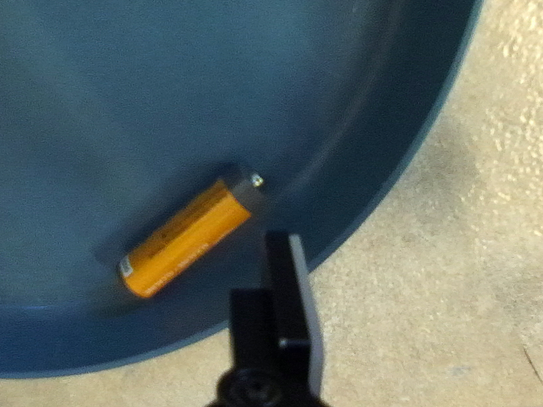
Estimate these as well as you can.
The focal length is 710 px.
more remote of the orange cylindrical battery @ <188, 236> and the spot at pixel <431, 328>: the spot at pixel <431, 328>
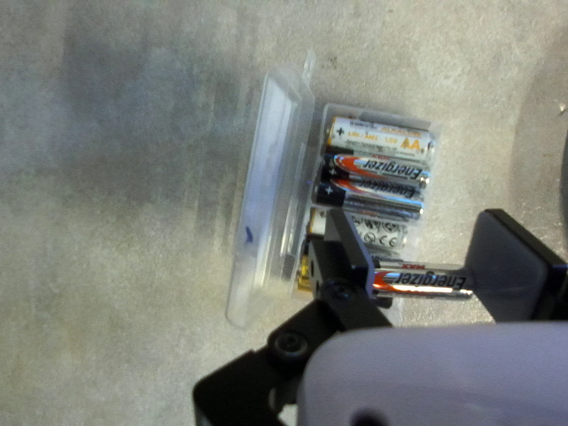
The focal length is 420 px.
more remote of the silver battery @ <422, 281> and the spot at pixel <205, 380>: the silver battery @ <422, 281>
